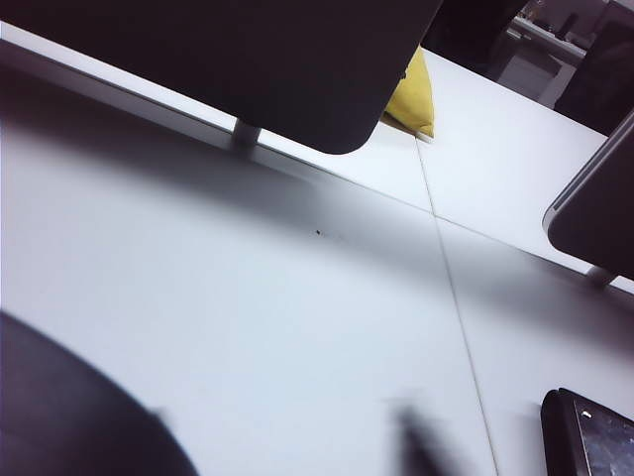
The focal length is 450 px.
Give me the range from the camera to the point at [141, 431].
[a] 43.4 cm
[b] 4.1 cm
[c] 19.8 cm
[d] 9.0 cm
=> c
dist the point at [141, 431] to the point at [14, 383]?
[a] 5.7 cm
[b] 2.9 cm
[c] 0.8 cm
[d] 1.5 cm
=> a
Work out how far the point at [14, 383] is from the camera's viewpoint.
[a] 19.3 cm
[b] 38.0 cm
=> a
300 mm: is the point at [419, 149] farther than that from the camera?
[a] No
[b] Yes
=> b
